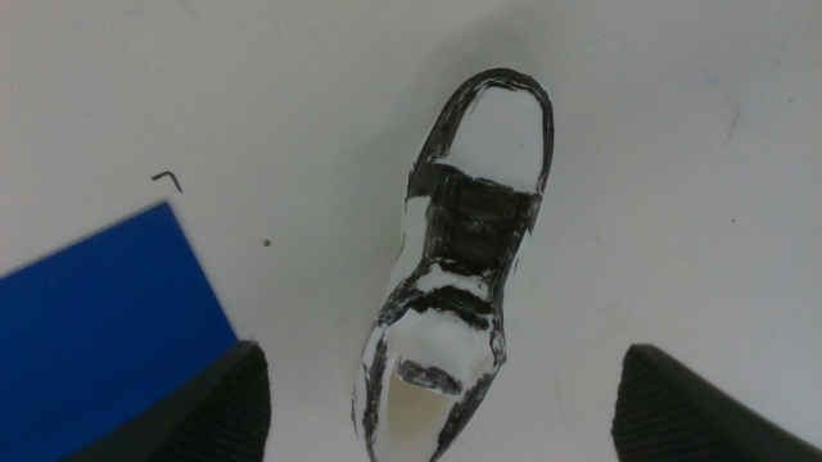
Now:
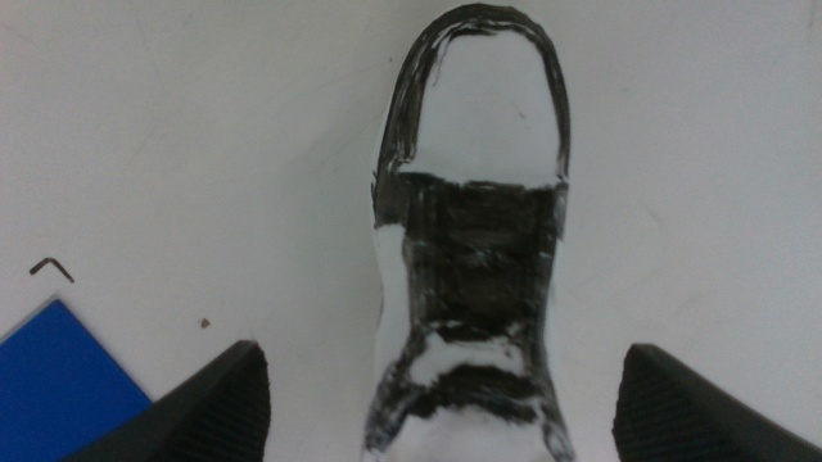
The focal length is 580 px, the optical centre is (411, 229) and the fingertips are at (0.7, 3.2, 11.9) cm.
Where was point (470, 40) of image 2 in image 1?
[499, 90]
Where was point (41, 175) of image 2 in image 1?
[180, 113]
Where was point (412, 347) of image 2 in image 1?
[421, 269]
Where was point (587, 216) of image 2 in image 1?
[550, 229]
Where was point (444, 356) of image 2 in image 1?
[439, 278]
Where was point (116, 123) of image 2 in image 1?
[242, 90]
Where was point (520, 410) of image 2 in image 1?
[479, 320]
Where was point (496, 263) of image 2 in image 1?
[484, 232]
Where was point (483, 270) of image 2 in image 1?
[475, 234]
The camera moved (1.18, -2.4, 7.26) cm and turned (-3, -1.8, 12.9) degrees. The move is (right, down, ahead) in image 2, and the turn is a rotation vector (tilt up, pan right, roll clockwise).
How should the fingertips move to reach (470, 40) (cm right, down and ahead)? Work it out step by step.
Match in image 1: (499, 90)
Lens distortion: small
With the camera's turn undone = (499, 90) rotated by (3, 1.8, -12.9) degrees = (482, 38)
Shift in x = 482 - 470 = 12 px
Pixels from centre = 482 - 411 = 71 px
Depth = (focal length * move right - pixels from centre * move ahead) / shift = (580 * 1.18 - 71 * 7.26) / 12 = (684.4 - 515.46) / 12 = 168.94 / 12 = 14.1 cm
Right of the camera = (x - centre x) * depth / focal length = (470 - 411) * 14.1 / 580 = 1.4 cm
Down from the camera = (y - centre y) * depth / focal length = (40 - 229) * 14.1 / 580 = -4.6 cm
From the fingertips = (right, down, depth) - fingertips = (1.4, -4.6, 14.1) - (0.7, 3.2, 11.9) = (0.7, -7.8, 2.2) cm
Between the fingers? no
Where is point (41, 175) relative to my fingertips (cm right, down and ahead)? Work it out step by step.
Match in image 1: (180, 113)
Lens distortion: small
With the camera's turn undone = (180, 113) rotated by (3, 1.8, -12.9) degrees = (175, 136)
Shift in x = 175 - 41 = 134 px
Pixels from centre = 175 - 411 = -236 px
Depth = (focal length * move right - pixels from centre * move ahead) / shift = (580 * 1.18 - (-236) * 7.26) / 134 = (684.4 - (-1713.36)) / 134 = 2397.76 / 134 = 17.9 cm
Right of the camera = (x - centre x) * depth / focal length = (41 - 411) * 17.9 / 580 = -11.4 cm
Down from the camera = (y - centre y) * depth / focal length = (175 - 229) * 17.9 / 580 = -1.7 cm
From the fingertips = (right, down, depth) - fingertips = (-11.4, -1.7, 17.9) - (0.7, 3.2, 11.9) = (-12.1, -4.9, 6.0) cm
Between the fingers? no
